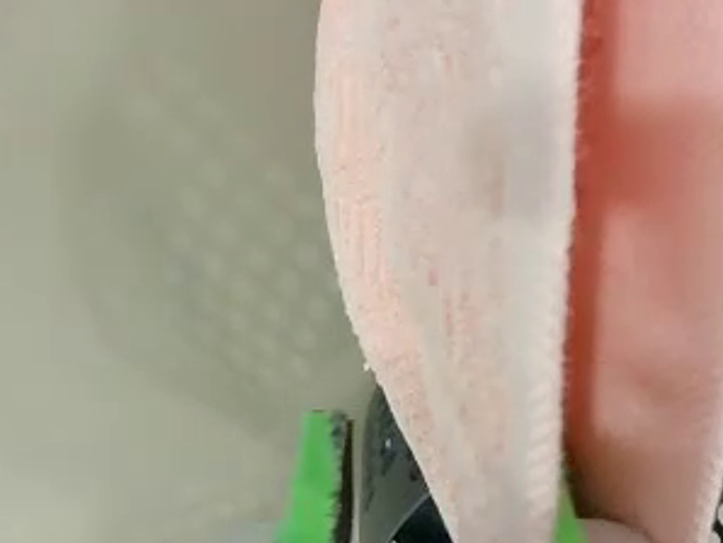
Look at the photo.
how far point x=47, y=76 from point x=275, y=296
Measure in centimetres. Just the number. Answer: 18.4
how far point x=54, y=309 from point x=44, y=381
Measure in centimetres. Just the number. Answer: 5.0
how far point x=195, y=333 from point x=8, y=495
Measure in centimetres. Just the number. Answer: 18.2
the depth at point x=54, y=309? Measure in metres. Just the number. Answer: 0.510
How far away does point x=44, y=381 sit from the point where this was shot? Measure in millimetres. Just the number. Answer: 525
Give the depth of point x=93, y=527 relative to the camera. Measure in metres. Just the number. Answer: 0.563
